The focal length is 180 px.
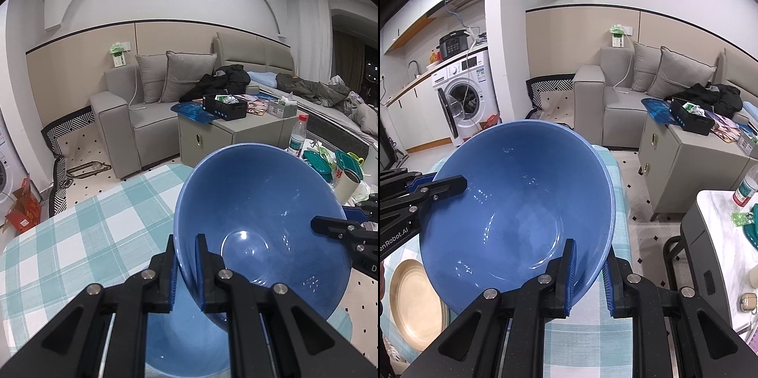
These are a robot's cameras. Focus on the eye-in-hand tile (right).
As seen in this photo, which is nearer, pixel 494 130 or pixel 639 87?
pixel 494 130

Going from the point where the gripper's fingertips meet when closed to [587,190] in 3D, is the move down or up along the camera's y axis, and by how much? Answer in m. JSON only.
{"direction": "up", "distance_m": 0.045}

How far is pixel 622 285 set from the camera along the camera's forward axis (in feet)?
0.229

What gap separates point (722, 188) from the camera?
557 millimetres

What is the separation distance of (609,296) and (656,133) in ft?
2.526

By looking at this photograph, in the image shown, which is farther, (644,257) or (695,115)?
(644,257)

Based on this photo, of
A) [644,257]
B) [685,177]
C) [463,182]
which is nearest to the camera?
[463,182]

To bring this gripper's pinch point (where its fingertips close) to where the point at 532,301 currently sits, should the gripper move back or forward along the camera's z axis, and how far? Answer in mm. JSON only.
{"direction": "back", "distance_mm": 64}

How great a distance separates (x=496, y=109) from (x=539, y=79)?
57.4cm

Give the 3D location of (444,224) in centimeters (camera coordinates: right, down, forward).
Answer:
(-12.5, 3.2, 14.3)

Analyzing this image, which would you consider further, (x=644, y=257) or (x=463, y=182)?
(x=644, y=257)

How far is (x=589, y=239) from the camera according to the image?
0.127m

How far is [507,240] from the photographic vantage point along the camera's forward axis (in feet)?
0.588

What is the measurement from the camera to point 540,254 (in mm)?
173

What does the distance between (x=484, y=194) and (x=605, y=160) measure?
366 millimetres

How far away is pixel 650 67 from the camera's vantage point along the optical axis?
1058 mm

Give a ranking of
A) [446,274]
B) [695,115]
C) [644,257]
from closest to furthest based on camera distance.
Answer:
[446,274] < [695,115] < [644,257]

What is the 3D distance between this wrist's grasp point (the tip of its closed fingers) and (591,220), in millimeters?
23

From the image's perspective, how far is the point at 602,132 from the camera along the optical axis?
3.740 feet

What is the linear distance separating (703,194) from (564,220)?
55.7cm

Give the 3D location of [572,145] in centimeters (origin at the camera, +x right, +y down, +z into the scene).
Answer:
(0.2, -3.6, 14.6)

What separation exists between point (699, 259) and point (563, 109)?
5.894 feet

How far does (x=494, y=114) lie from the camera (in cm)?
131.1

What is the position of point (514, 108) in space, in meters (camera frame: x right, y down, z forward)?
(-0.465, -0.671, 1.334)

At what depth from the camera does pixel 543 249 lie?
0.574 feet

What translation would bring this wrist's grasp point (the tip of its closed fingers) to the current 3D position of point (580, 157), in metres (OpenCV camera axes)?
(-0.005, -0.070, 0.017)

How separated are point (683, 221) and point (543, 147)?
2.009 ft
